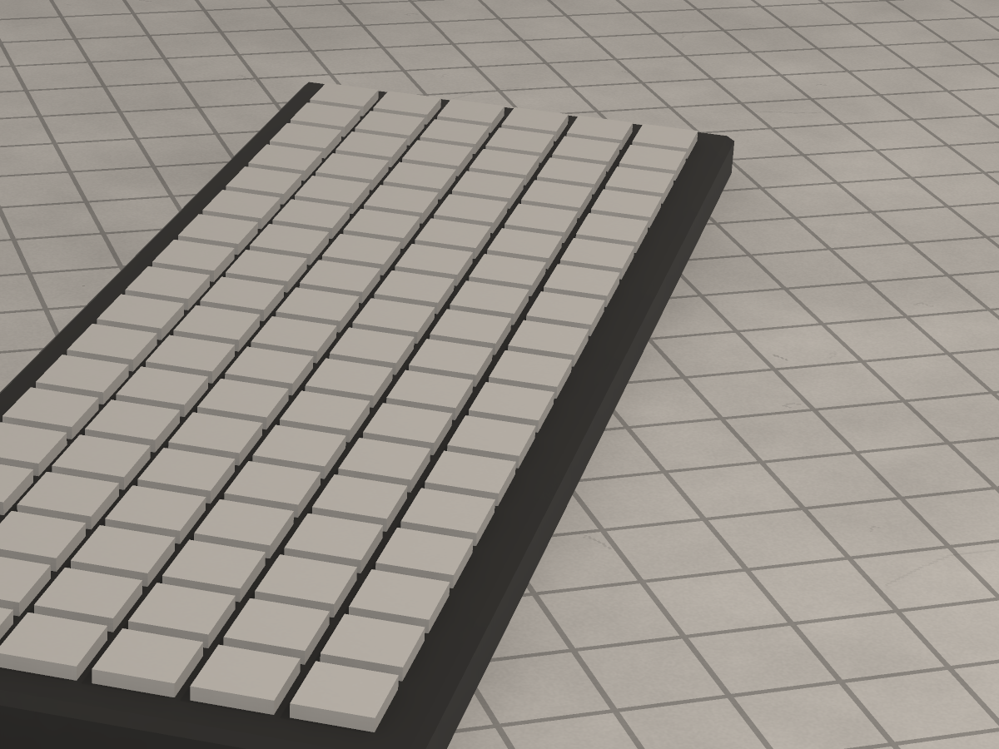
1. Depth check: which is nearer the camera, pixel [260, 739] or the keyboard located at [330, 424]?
Pixel [260, 739] is the nearer one.
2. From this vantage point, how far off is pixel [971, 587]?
Approximately 0.605 metres.
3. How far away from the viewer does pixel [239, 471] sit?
0.605 metres, roughly.
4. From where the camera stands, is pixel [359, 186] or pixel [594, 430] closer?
Pixel [594, 430] is closer.
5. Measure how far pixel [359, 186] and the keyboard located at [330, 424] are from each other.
Somewhere around 0.148 metres.
